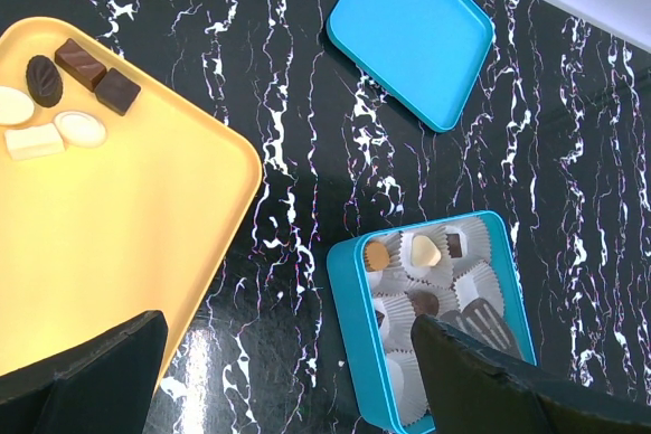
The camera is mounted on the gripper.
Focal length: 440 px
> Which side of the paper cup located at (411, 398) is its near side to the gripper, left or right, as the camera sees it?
Left
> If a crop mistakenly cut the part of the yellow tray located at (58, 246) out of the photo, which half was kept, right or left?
Right
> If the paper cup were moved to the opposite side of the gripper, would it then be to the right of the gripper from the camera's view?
No
